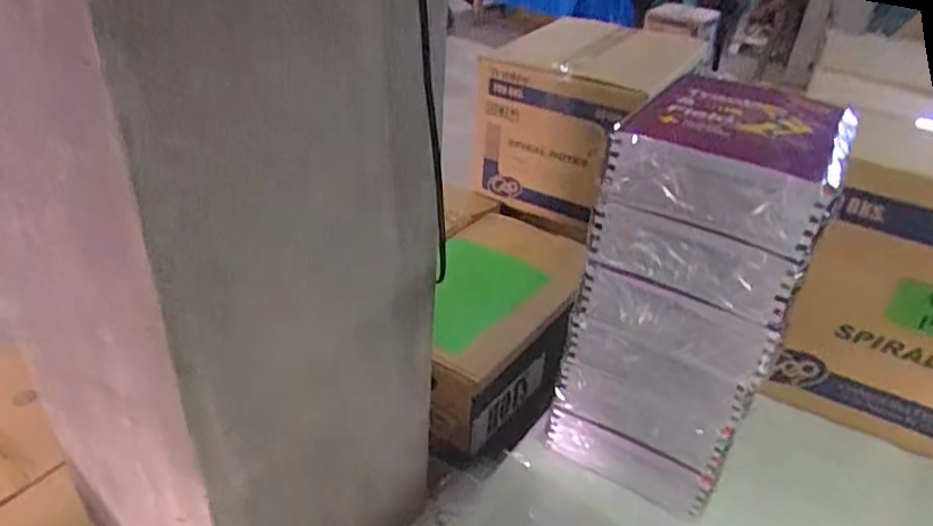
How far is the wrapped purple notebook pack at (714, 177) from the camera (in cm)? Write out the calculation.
Edges: (616, 128), (833, 200)
True span ≈ 19.2 cm
Span in the image = √((833 - 616)² + (200 - 128)²) = 229 px
Focal length ≈ 660 px
Distance = focal length × true span / span in the image = 660 × 19.2 / 229 = 55.3 cm
